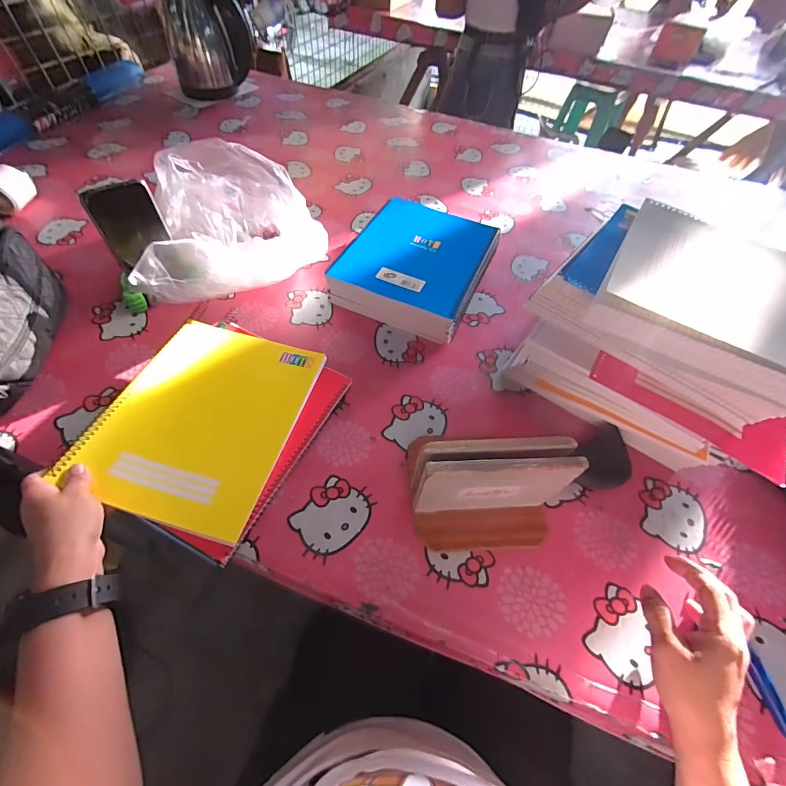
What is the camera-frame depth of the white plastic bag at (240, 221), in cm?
60.9
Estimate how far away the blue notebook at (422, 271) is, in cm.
61.0
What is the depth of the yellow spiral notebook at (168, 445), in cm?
43.8
